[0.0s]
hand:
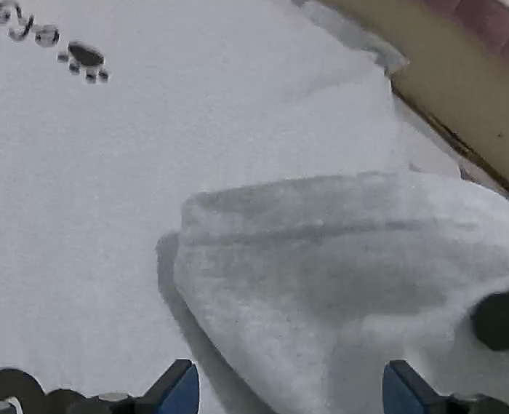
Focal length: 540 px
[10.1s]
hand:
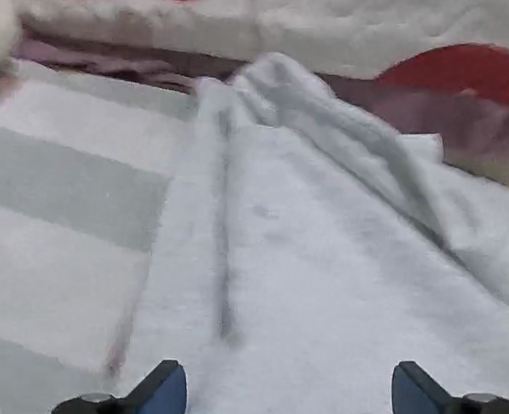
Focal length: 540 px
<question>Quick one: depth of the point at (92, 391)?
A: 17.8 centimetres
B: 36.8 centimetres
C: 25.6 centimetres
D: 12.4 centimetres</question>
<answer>A: 17.8 centimetres</answer>
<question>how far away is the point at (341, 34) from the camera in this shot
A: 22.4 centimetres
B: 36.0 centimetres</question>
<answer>B: 36.0 centimetres</answer>
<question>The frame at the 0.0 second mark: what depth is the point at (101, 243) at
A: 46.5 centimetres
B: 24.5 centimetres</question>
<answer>B: 24.5 centimetres</answer>
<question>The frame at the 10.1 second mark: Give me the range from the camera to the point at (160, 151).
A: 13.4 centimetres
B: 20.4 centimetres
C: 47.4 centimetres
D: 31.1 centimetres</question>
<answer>D: 31.1 centimetres</answer>
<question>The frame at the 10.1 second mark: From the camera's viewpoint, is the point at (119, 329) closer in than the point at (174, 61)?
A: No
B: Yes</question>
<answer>B: Yes</answer>
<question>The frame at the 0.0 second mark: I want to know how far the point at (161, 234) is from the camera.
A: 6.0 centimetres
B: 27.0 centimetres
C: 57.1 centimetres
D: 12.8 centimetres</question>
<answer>B: 27.0 centimetres</answer>
